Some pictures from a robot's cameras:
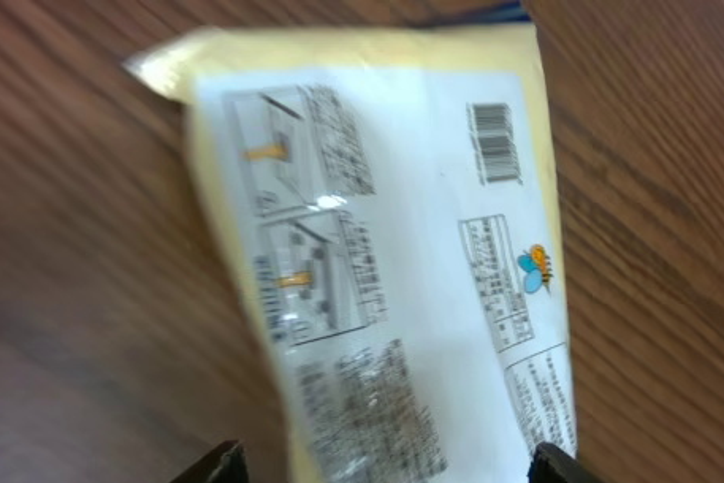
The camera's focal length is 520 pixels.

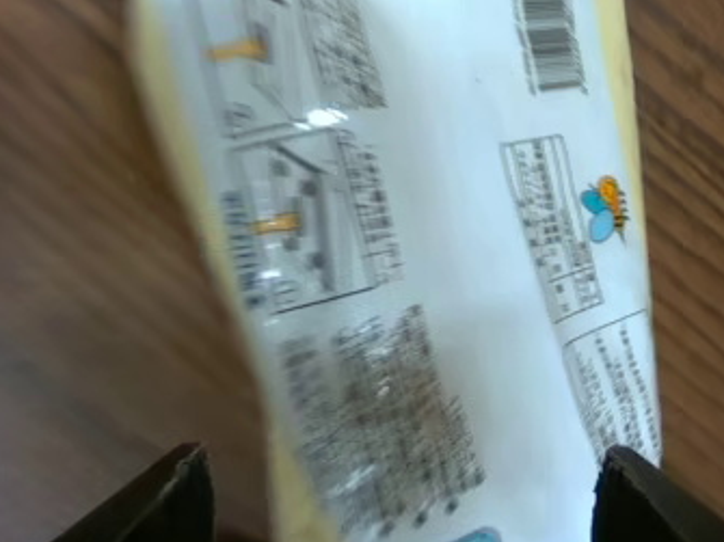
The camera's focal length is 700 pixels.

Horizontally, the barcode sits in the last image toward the right.
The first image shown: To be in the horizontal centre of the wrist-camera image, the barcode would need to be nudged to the left.
